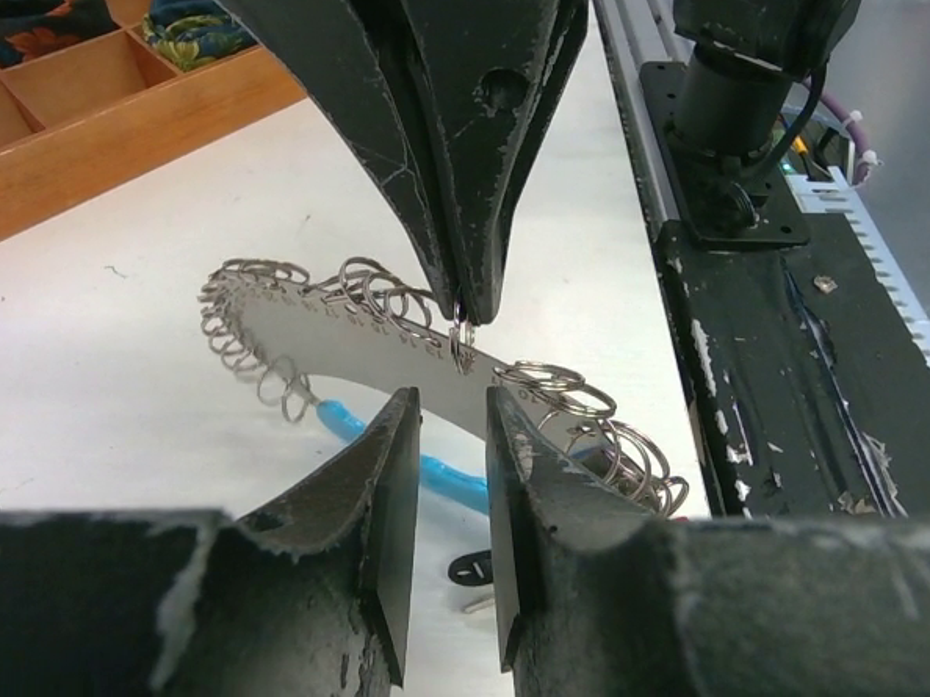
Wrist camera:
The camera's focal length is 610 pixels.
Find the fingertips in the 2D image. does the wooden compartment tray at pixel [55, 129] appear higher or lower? higher
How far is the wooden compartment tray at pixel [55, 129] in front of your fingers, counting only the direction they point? ~224 mm
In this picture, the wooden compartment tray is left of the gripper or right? left
